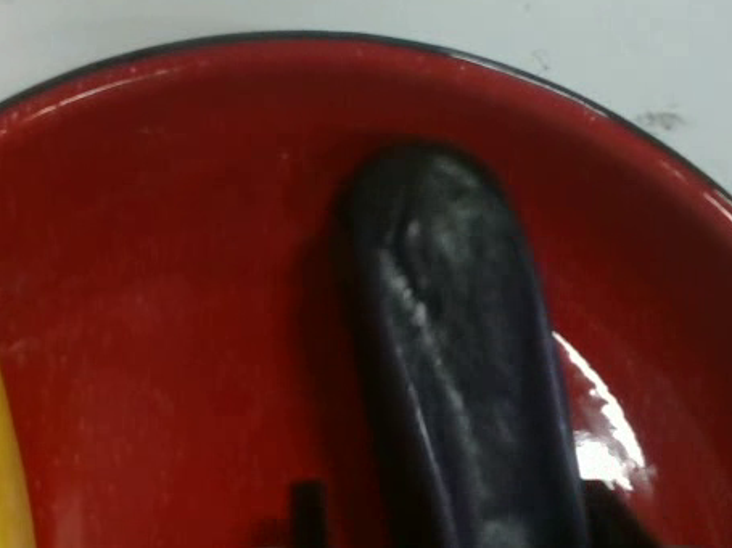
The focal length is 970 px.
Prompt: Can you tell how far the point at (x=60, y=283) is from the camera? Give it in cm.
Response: ~21.9 cm

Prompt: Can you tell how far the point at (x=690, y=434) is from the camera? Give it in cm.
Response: ~22.5 cm

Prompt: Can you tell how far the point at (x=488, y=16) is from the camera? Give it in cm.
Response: ~25.7 cm

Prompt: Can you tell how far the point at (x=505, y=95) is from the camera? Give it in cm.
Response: ~20.7 cm

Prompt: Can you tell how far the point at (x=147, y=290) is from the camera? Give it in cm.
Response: ~22.4 cm

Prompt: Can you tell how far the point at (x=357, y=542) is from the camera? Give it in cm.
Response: ~20.8 cm

